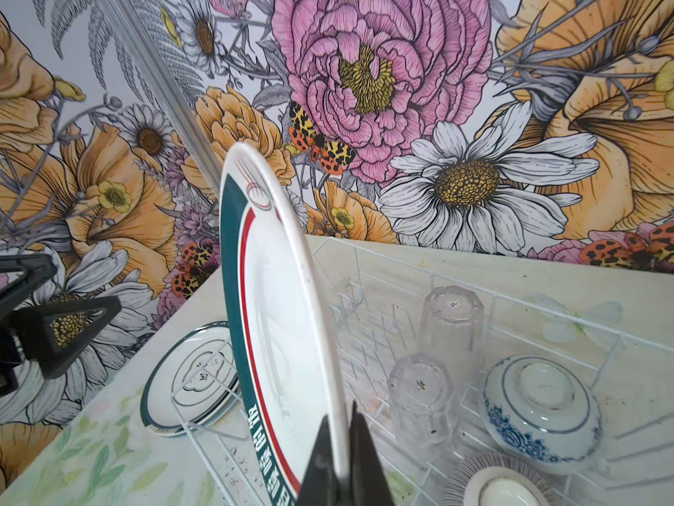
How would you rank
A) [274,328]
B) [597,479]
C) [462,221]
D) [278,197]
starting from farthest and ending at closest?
[462,221] → [597,479] → [274,328] → [278,197]

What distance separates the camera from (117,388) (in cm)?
56.4

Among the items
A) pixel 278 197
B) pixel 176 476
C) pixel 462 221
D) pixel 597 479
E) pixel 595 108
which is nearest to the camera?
pixel 278 197

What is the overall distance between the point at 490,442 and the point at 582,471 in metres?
0.086

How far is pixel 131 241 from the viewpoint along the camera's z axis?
0.654 metres

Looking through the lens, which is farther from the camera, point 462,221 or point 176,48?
point 176,48

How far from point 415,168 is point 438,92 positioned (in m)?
0.120

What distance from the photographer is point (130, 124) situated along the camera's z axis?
63.8 cm

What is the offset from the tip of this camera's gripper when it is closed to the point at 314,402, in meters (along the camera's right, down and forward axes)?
(-0.011, 0.010, 0.039)

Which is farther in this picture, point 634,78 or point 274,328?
point 634,78

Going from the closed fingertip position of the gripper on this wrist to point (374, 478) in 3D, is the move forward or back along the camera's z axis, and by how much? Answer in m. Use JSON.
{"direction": "back", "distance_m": 0.030}

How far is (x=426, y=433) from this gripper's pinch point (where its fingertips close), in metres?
0.235

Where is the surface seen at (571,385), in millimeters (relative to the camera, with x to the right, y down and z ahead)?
(232, 122, 268)

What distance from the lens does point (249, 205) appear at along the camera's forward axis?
0.147m

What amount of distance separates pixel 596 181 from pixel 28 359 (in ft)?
2.224

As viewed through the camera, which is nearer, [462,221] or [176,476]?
[176,476]

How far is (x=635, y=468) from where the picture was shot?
269 mm

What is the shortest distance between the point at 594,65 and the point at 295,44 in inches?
16.36

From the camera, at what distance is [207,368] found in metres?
0.506

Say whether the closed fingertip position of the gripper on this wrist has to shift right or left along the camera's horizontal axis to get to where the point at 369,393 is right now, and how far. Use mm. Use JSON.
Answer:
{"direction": "right", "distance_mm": 47}

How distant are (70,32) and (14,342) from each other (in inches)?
22.78

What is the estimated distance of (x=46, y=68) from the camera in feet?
1.730

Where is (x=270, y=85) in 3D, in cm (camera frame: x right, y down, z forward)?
(-12.7, -29.8, 56.2)

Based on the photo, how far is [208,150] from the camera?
761mm

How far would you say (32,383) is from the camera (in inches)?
21.07

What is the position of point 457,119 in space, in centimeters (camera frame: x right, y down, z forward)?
(18.3, -18.7, 43.5)

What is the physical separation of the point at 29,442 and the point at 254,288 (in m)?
0.716
